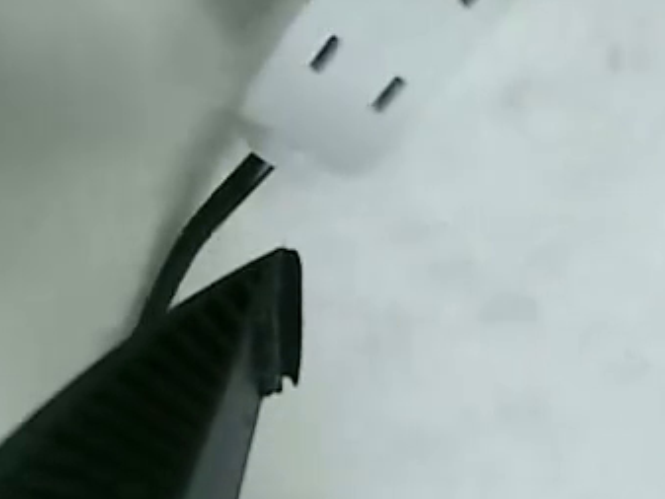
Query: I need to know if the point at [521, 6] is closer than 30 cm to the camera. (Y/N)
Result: Y
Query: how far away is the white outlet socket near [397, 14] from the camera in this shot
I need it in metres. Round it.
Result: 0.14 m
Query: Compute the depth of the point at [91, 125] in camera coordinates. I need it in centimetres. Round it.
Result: 16 cm
